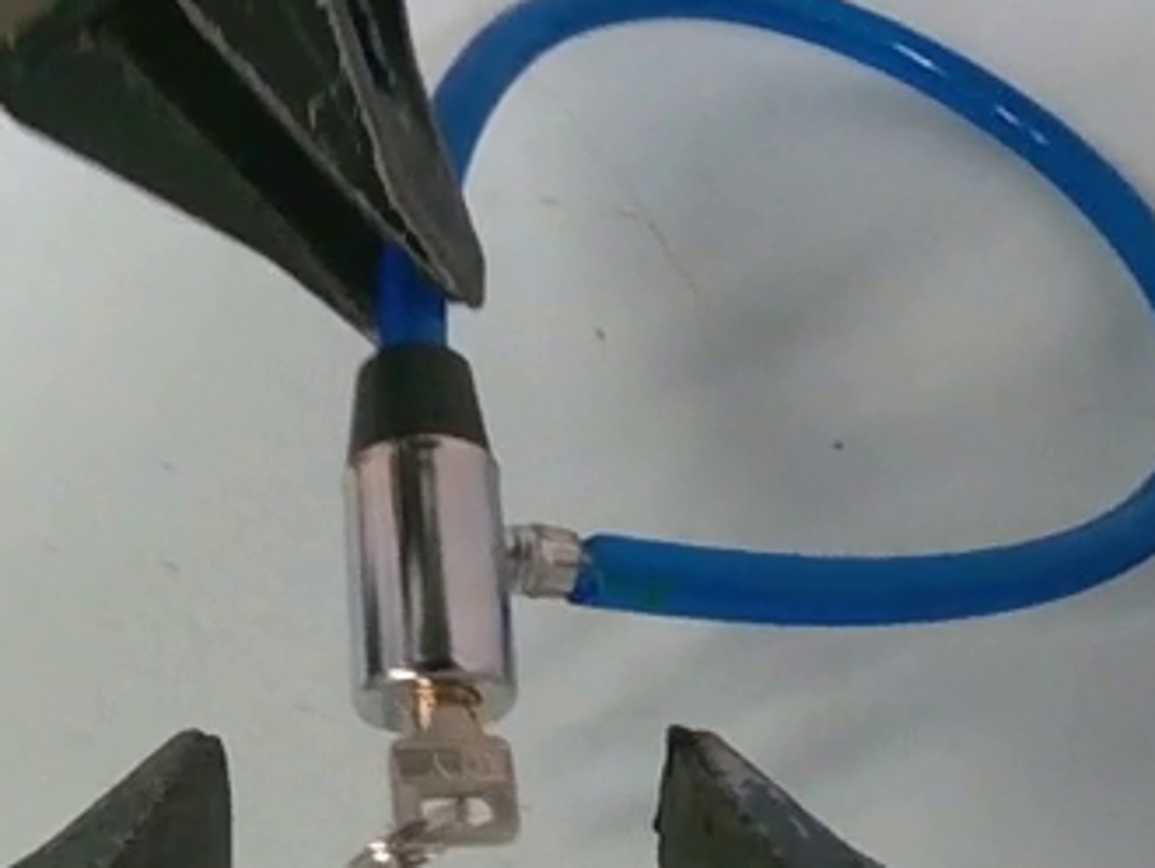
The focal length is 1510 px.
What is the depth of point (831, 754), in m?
0.310
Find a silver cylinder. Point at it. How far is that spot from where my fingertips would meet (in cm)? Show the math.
Where the fingertips would meet: pixel (444, 764), depth ≈ 14.9 cm
Silver cylinder: pixel (421, 481), depth ≈ 22.2 cm
Ahead = object depth - fingertip depth = 22.2 - 14.9 = 7.3 cm
Right of the fingertips ≈ -0.4 cm
Down from the fingertips ≈ -3.3 cm
Total distance = √(ahead² + right² + down²) = √(7.3² + (-0.4)² + (-3.3)²) = 8.0 cm
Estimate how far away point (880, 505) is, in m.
0.335
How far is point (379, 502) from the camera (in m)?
0.223
